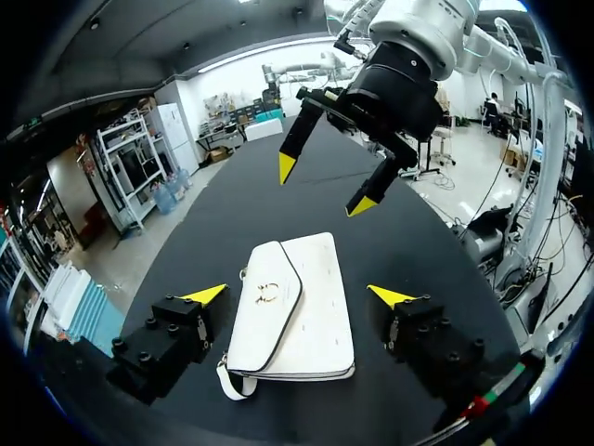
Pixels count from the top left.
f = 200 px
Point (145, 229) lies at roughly 2.57m from the camera.
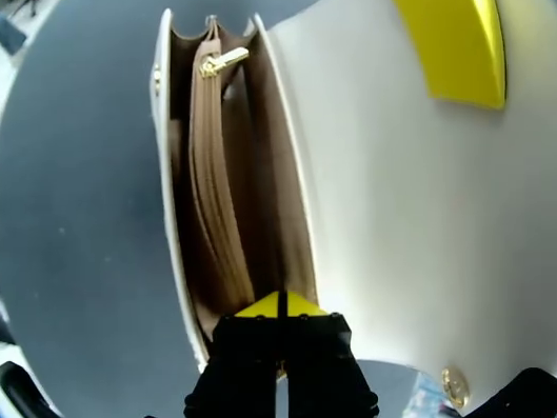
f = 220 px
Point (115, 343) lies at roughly 0.14m from the camera.
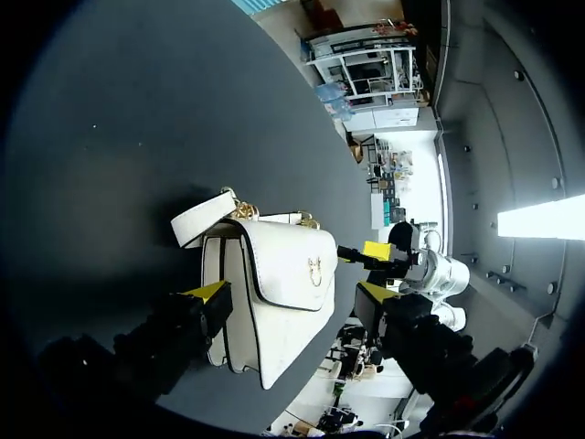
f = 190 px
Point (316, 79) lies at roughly 2.95m from the camera.
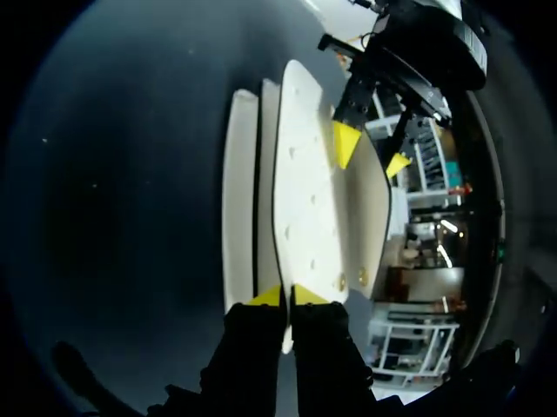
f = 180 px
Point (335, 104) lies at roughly 0.33m from the camera.
